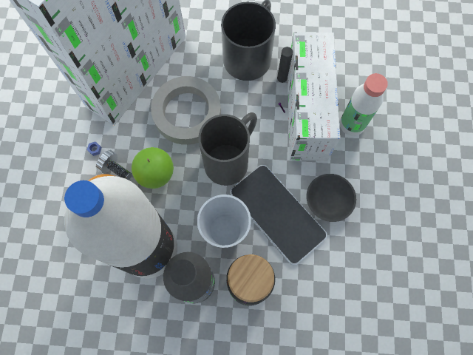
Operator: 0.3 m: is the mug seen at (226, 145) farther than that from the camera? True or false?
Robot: True
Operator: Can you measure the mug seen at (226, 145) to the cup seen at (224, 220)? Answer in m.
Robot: ~0.126 m
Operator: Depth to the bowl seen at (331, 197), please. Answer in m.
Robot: ~0.704 m
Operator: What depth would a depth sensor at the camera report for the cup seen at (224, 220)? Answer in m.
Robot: ~0.693 m
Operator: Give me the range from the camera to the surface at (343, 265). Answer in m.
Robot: ~0.676 m
